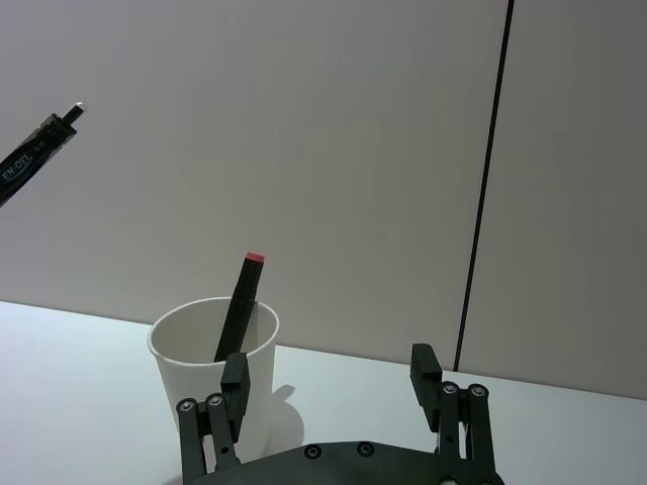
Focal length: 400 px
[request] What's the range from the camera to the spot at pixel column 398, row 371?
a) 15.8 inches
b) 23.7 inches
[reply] a
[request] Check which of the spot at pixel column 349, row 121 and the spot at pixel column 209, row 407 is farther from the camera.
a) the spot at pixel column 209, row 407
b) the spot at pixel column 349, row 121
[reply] b
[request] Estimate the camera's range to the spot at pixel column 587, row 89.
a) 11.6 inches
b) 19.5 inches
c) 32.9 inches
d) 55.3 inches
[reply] a
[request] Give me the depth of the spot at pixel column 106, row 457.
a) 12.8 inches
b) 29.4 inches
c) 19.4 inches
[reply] a
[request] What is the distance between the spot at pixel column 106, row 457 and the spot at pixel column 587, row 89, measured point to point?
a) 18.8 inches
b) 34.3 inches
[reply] a
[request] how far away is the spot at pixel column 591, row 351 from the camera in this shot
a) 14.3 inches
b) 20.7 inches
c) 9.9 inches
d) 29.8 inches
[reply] a
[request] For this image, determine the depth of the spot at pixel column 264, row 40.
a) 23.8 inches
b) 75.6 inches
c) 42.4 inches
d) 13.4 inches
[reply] d
